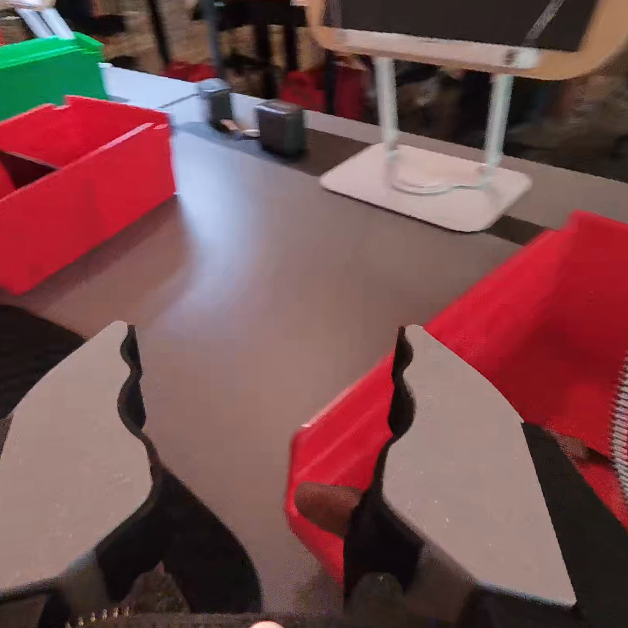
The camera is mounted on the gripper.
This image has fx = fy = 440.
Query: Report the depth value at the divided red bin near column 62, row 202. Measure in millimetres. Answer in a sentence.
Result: Relative to the camera, the divided red bin near column 62, row 202 sits at a depth of 454 mm.
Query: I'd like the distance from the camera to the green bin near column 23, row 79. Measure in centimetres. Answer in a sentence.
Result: The z-distance from the camera to the green bin near column 23, row 79 is 80.3 cm.
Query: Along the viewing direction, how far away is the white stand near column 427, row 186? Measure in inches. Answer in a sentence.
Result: Along the camera's viewing axis, the white stand near column 427, row 186 is 22.9 in out.
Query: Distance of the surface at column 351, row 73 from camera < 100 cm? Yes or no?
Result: No
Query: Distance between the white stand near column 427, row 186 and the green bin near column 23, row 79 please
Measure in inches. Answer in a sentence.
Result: distance from the white stand near column 427, row 186 to the green bin near column 23, row 79 is roughly 30.5 in
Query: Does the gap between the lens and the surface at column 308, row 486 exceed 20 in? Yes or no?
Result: No
